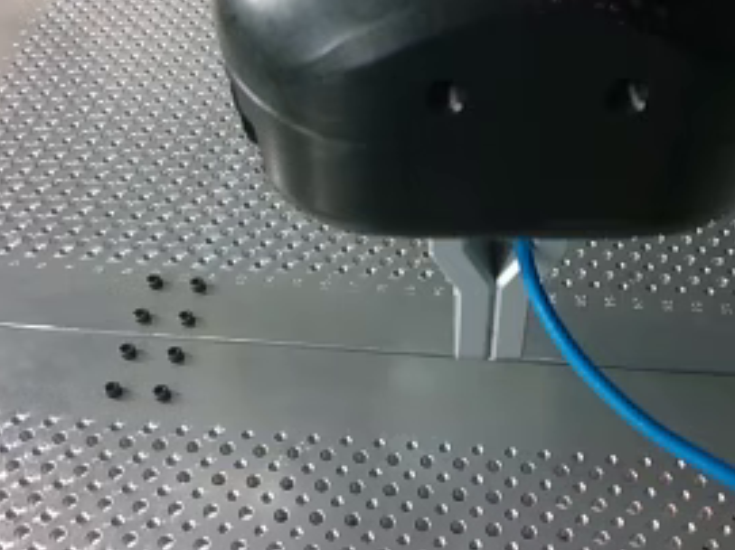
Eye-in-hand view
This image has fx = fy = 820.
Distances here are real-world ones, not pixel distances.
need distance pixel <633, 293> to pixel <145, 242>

approx. 35.3 centimeters

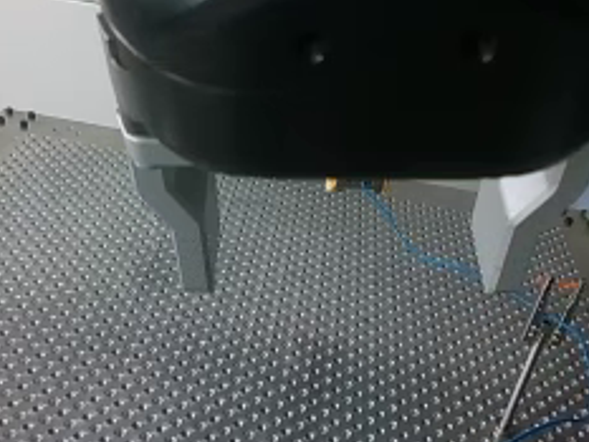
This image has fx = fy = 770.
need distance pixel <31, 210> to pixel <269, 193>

approx. 28.8 centimeters

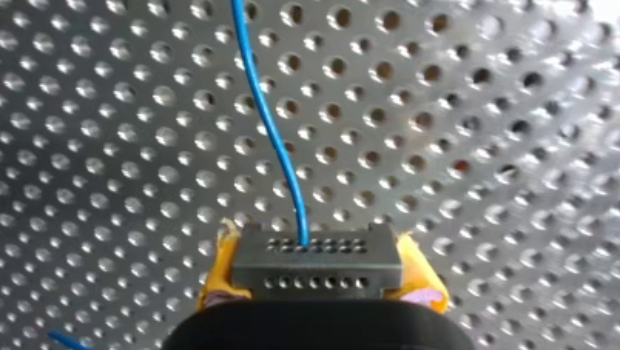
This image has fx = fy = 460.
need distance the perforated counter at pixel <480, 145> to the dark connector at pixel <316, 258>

approx. 12.1 centimeters

